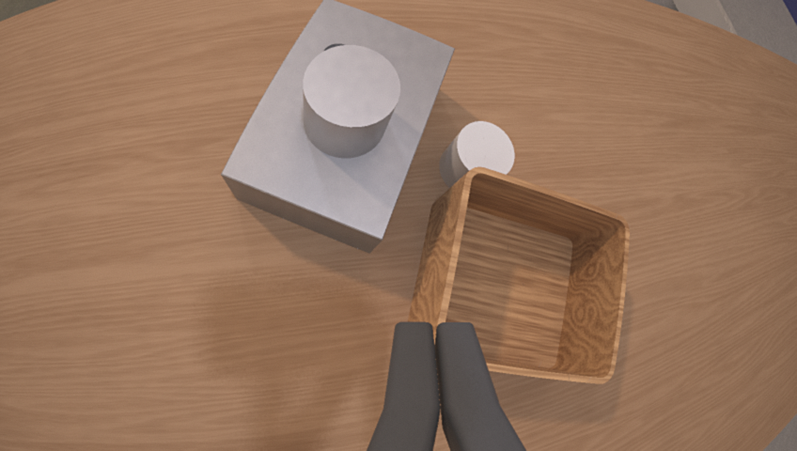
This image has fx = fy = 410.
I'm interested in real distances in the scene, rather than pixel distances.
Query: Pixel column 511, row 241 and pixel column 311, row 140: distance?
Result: ~12.8 centimetres
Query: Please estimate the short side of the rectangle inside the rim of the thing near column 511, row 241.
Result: ~8.2 centimetres
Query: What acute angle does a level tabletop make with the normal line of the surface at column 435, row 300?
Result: ~0°
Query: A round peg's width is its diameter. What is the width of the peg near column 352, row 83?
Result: ~3.9 centimetres
